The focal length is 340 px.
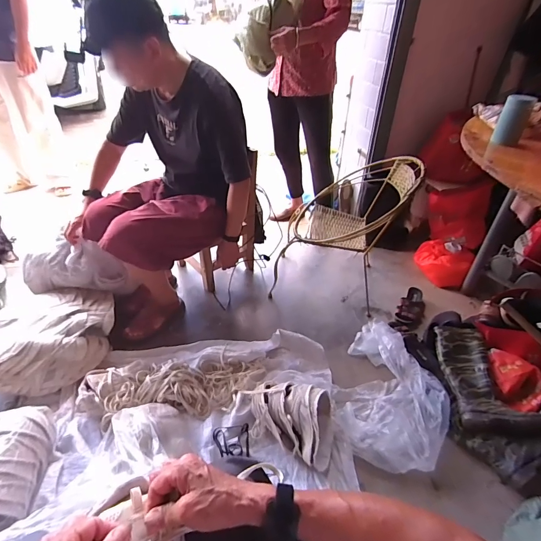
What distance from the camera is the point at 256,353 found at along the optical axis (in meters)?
1.229

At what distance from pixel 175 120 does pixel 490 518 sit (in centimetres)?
150.0

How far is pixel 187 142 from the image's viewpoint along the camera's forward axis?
116.7cm

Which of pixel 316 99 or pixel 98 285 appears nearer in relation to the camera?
pixel 98 285

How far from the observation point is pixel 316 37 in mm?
1339

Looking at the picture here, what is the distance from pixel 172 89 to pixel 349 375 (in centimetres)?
111.7

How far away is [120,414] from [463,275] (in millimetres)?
1561

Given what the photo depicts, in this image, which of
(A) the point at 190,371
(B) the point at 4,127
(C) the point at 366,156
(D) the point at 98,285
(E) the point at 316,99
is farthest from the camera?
(B) the point at 4,127

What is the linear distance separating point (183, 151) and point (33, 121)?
1.614m

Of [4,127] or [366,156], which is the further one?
[4,127]

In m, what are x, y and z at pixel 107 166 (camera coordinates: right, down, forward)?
(-0.600, -0.383, 1.279)

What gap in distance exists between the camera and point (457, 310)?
1571mm

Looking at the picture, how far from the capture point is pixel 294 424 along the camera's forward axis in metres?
0.978

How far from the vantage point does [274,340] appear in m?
1.301

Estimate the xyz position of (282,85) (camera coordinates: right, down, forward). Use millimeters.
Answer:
(59, -863, 1609)

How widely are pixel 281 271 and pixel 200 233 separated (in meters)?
0.547

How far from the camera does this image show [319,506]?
375 mm

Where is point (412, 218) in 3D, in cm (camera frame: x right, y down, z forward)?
(85.4, -31.3, 203.5)

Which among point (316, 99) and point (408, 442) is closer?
point (408, 442)

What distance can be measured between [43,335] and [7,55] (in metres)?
1.797

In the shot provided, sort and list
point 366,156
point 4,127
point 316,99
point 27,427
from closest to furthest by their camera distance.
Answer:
point 27,427 → point 316,99 → point 366,156 → point 4,127

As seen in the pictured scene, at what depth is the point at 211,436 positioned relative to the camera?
1.028 meters

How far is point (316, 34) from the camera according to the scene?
4.354 ft
